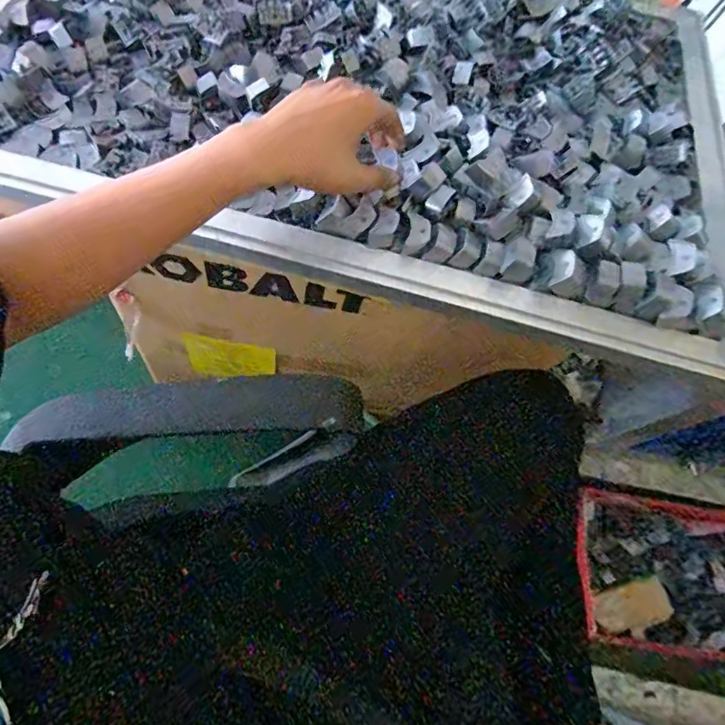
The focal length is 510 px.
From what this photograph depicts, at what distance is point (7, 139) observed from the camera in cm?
44.6

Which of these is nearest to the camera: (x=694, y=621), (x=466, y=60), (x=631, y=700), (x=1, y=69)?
(x=1, y=69)

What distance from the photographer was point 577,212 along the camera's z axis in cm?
48.9

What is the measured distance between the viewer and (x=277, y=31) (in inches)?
21.43

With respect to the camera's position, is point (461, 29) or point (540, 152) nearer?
point (540, 152)

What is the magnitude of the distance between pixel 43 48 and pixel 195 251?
0.280 meters

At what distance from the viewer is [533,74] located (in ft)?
1.939

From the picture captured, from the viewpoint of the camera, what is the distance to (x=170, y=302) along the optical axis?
0.626 m

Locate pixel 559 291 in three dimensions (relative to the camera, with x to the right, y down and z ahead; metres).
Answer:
(0.177, -0.067, 0.480)

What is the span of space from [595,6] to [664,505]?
2.864 feet

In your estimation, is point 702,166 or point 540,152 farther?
point 702,166

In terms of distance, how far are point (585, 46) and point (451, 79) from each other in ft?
0.637

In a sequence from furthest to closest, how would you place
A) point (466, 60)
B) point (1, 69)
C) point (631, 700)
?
1. point (631, 700)
2. point (466, 60)
3. point (1, 69)

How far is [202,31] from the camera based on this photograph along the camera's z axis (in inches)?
19.92

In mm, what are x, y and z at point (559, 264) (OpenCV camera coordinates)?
(175, -91, 473)

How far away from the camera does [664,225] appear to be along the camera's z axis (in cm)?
51.3

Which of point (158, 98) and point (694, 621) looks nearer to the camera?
point (158, 98)

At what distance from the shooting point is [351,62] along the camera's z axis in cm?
53.8

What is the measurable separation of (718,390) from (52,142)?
3.171 feet

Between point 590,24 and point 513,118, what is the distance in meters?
0.211

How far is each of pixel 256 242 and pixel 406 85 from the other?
261 millimetres

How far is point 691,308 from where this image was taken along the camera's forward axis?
48.2 centimetres

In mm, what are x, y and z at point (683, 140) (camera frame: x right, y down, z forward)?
(360, -254, 594)
